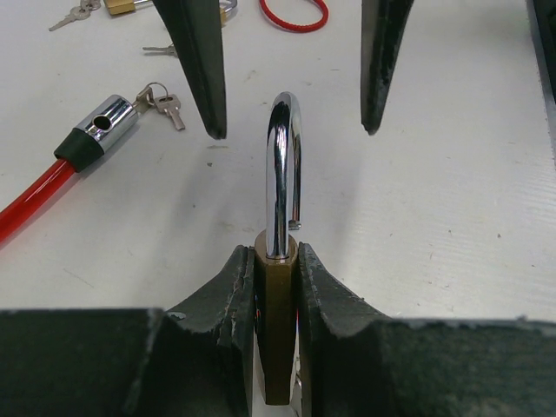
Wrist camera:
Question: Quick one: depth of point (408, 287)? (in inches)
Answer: It's roughly 7.4 in from the lens.

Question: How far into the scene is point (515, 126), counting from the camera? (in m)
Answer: Estimated at 0.253 m.

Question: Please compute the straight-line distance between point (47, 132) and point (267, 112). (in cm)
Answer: My estimate is 17.0 cm.

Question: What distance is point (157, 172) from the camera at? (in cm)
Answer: Looks like 23.6 cm.

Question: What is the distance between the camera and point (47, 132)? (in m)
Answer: It's 0.260 m away.

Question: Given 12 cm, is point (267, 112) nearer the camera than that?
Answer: no

